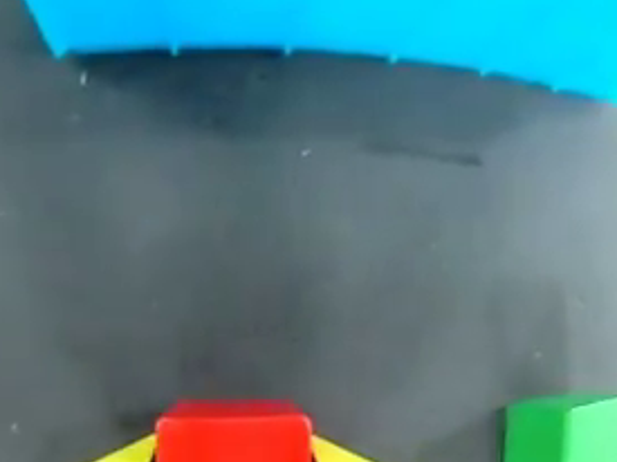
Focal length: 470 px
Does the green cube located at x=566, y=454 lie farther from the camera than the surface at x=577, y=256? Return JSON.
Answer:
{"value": false}
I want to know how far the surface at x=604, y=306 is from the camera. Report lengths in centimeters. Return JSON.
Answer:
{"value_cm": 14.5}
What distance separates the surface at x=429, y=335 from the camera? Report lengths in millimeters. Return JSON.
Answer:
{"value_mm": 128}
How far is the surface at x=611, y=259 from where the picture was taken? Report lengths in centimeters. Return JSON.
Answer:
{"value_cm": 15.1}
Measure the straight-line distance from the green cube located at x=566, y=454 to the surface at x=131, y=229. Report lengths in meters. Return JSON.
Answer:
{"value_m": 0.129}
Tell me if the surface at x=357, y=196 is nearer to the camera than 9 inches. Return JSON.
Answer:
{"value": true}
